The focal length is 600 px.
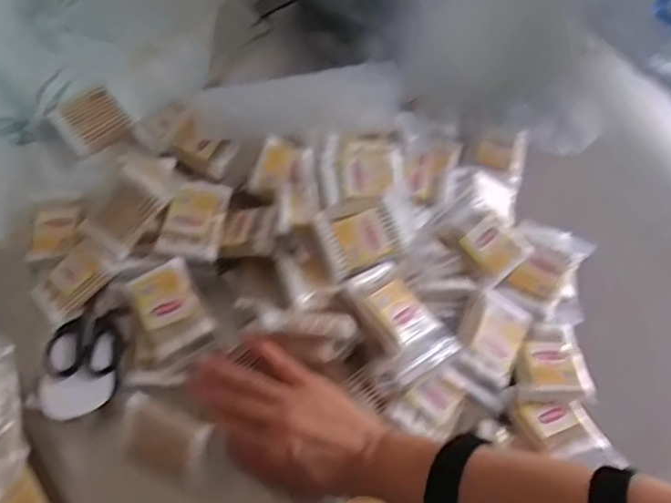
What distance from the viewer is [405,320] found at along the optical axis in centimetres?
49.5

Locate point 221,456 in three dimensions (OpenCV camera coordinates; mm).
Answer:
(-88, 158, 463)

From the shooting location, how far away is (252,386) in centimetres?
44.9

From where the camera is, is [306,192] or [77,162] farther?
[77,162]

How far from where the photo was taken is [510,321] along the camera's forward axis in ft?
1.699

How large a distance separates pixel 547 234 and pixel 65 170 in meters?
0.469

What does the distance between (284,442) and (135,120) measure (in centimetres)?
35.9

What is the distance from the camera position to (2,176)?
574 millimetres

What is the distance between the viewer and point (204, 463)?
46.0 centimetres

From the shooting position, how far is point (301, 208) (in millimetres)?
506

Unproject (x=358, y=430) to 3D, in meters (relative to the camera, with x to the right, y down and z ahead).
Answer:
(0.016, 0.128, 0.433)

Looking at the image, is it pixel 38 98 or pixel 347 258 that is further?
pixel 38 98

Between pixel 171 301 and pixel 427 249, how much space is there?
22.2cm

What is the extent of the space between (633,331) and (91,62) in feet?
3.730

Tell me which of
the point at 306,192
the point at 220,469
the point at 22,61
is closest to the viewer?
the point at 220,469

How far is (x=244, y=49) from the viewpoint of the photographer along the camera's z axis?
27.16 inches

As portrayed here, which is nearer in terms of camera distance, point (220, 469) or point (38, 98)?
point (220, 469)

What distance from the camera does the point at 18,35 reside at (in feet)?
1.824

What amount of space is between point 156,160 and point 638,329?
107.9 centimetres

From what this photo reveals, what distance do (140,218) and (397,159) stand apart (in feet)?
0.779

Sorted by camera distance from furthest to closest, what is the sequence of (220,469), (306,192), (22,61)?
1. (22,61)
2. (306,192)
3. (220,469)

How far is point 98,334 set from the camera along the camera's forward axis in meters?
0.512

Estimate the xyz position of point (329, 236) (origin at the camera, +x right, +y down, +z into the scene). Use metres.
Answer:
(-0.005, -0.012, 0.490)
